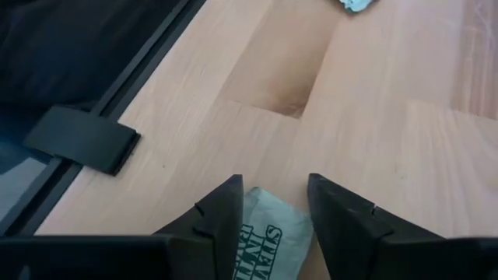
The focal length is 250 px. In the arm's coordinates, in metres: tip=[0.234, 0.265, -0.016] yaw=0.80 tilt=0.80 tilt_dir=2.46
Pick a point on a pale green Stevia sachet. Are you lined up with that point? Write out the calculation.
Pale green Stevia sachet: pixel (268, 233)
Spot straight below the gripper: (274, 183)
Gap right in the image ≈ -0.003 m
Gap up in the image ≈ -0.021 m
Image right, in the arm's axes = (cos(yaw), sin(yaw)) = (cos(0.80), sin(0.80)) = (0.697, 0.717)
Image up, in the arm's axes = (-sin(yaw), cos(yaw)) = (-0.717, 0.697)
Move = gap right * image right + gap up * image up = -0.003 * (0.697, 0.717) + (-0.021) * (-0.717, 0.697) = (0.013, -0.017) m
New position = tip + move = (0.234, 0.265) + (0.013, -0.017) = (0.247, 0.248) m
Length of the move = sqrt(0.013^2 + (-0.017)^2) = 0.021 m
Lined up (within 0.02 m)? 0.021 >= 0.02, so no
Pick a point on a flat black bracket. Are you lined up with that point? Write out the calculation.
Flat black bracket: pixel (82, 140)
Spot straight below the gripper: (274, 183)
Gap right in the image ≈ -0.090 m
Gap up in the image ≈ 0.020 m
Image right, in the arm's axes = (cos(yaw), sin(yaw)) = (cos(0.80), sin(0.80)) = (0.697, 0.717)
Image up, in the arm's axes = (-sin(yaw), cos(yaw)) = (-0.717, 0.697)
Move = gap right * image right + gap up * image up = -0.090 * (0.697, 0.717) + 0.020 * (-0.717, 0.697) = (-0.077, -0.051) m
New position = tip + move = (0.234, 0.265) + (-0.077, -0.051) = (0.157, 0.214) m
Length of the move = sqrt((-0.077)^2 + (-0.051)^2) = 0.092 m
Lined up (within 0.02 m)? 0.092 >= 0.02, so no
